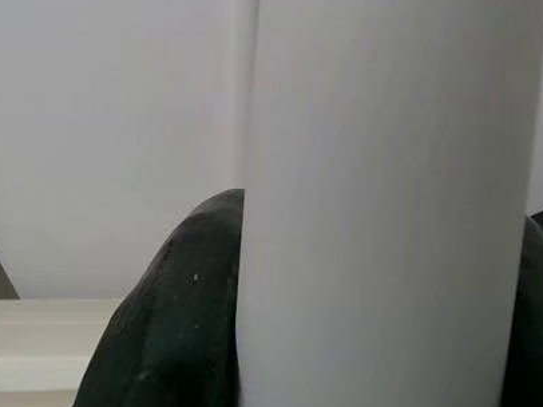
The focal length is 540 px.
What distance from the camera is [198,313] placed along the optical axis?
0.061m

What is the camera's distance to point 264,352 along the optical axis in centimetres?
6.1

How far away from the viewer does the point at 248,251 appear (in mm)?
63

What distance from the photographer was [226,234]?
2.71 inches

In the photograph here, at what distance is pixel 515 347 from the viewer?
63mm
